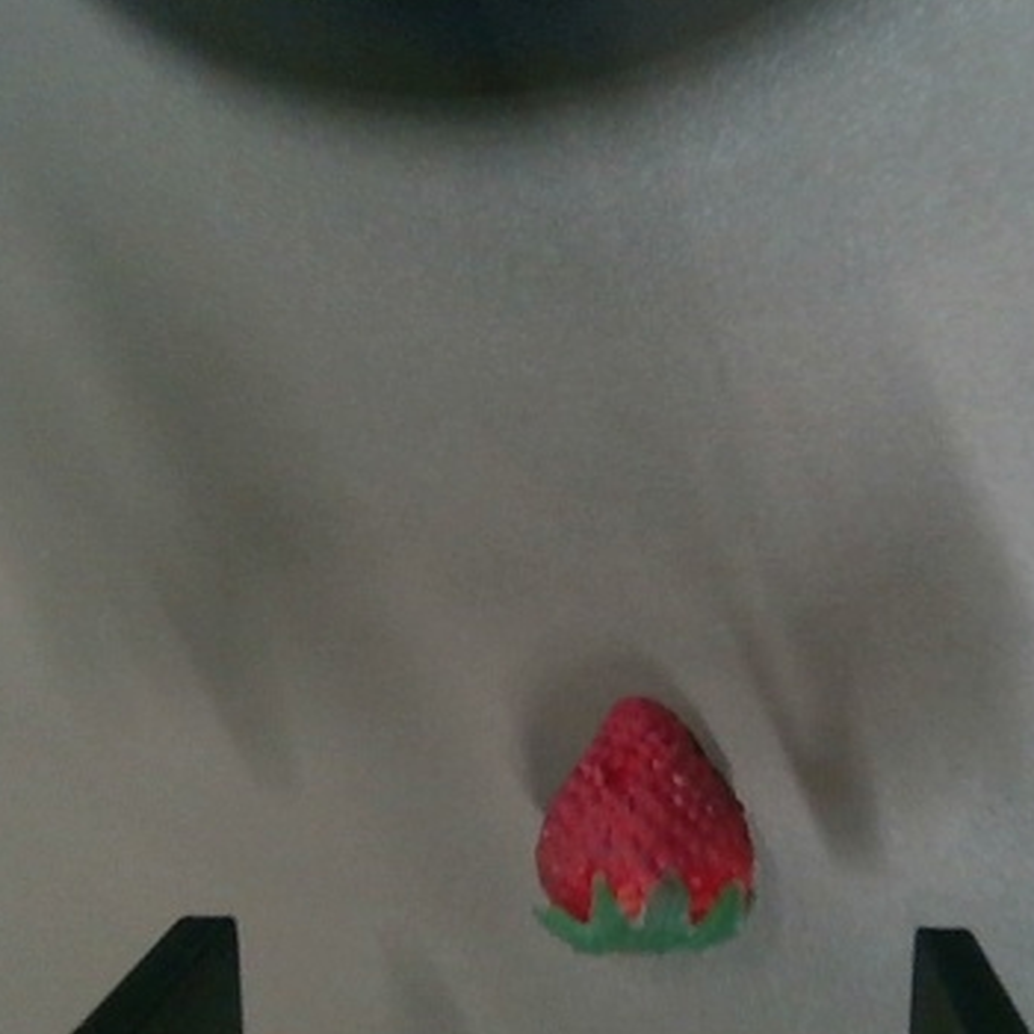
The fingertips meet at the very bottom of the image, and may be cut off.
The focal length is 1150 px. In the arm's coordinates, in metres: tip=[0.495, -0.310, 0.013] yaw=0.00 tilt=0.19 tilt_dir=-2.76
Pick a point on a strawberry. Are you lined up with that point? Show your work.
Strawberry: at (645, 849)
Where the gripper would land: (584, 979)
Offset right in the image ~ 0.010 m
Offset up in the image ~ 0.021 m
Image right, in the arm's axes = (cos(yaw), sin(yaw)) = (cos(0.00), sin(0.00)) = (1.000, 0.000)
Image up, in the arm's axes = (-sin(yaw), cos(yaw)) = (0.000, 1.000)
Move = offset right * image right + offset up * image up = 0.010 * (1.000, 0.000) + 0.021 * (0.000, 1.000) = (0.010, 0.021) m
New position = tip + move = (0.495, -0.310) + (0.010, 0.021) = (0.505, -0.289) m
Length of the move = sqrt(0.010**2 + 0.021**2) = 0.023 m
Lined up (within 0.02 m)? 0.023 >= 0.02, so no
